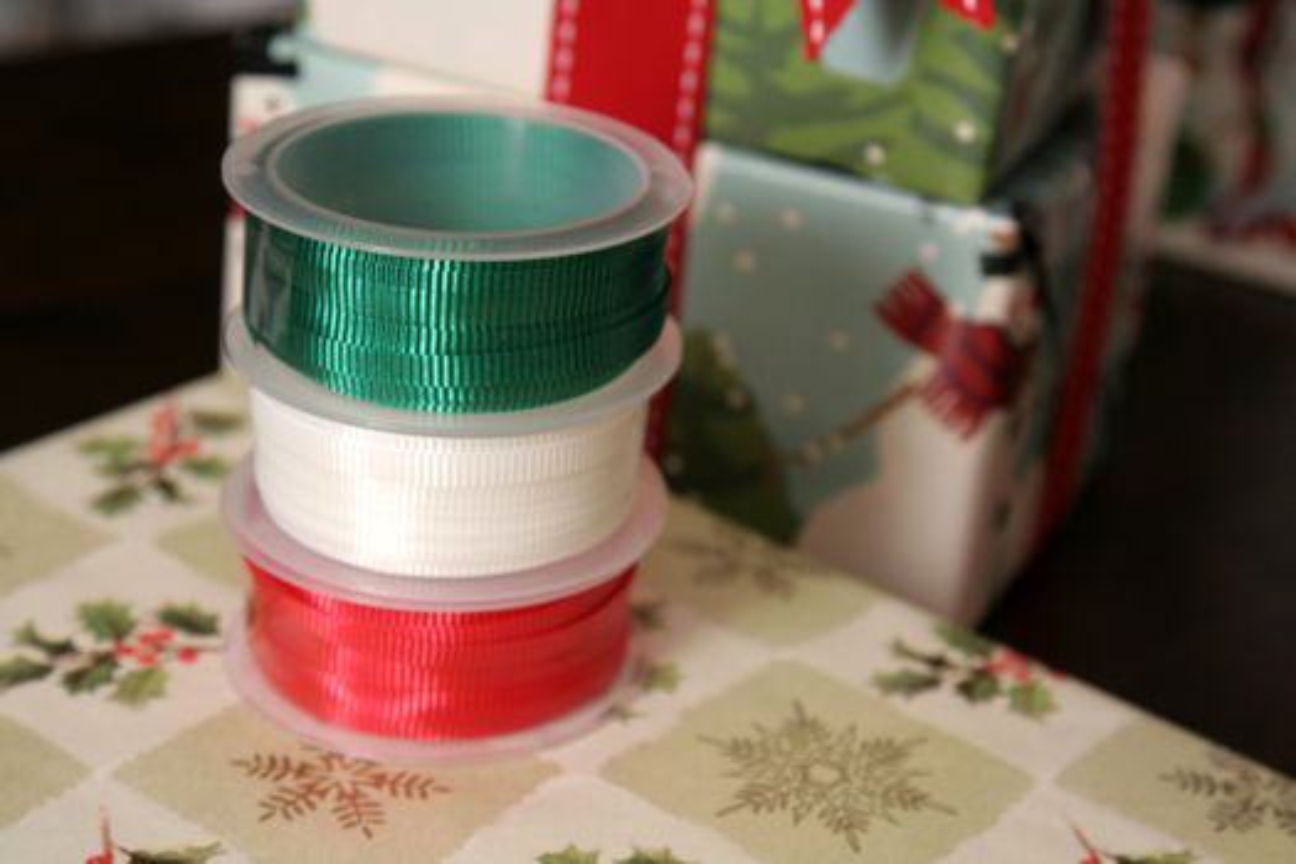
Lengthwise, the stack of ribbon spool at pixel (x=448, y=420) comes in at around 9.5 cm.
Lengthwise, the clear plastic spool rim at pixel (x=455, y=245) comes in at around 6.6 cm.
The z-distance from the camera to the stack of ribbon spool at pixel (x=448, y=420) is 40.9 cm.
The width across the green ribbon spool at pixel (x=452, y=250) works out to 5.9 cm.
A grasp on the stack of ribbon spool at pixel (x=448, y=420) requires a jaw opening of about 5.6 cm.
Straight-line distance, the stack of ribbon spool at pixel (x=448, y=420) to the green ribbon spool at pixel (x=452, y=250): 2.6 cm.
